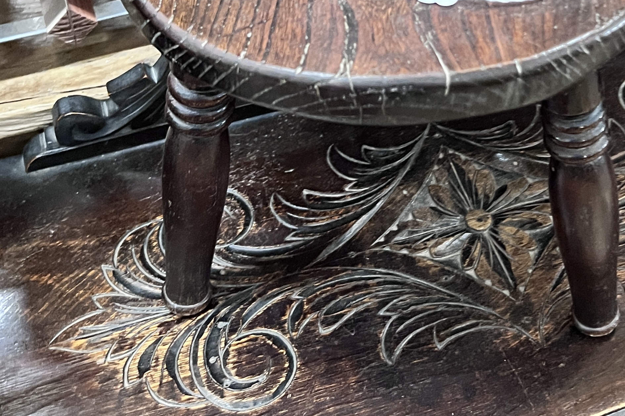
Query: What distance is the turned stool leg seen at (584,202) from the camera at (inches)? Roughly is fine.
Result: Approximately 31 in
Query: Distance of the spot at (468,2) relative to the turned stool leg seen at (584,202) (inches)? Roughly is fine.
Result: Approximately 6 in
Query: Which is farther away in this picture, the spot at (468,2) or the spot at (488,287)?
Result: The spot at (488,287)
